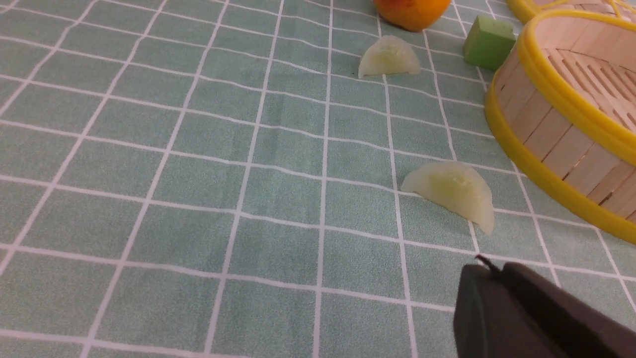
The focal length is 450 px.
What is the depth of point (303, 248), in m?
0.239
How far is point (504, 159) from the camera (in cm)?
34.2
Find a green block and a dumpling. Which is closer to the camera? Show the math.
Green block: pixel (491, 40), depth ≈ 40.7 cm
Dumpling: pixel (447, 182), depth ≈ 28.9 cm
Compare the depths: 28.9 < 40.7
Closer: dumpling
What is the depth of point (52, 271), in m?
0.198
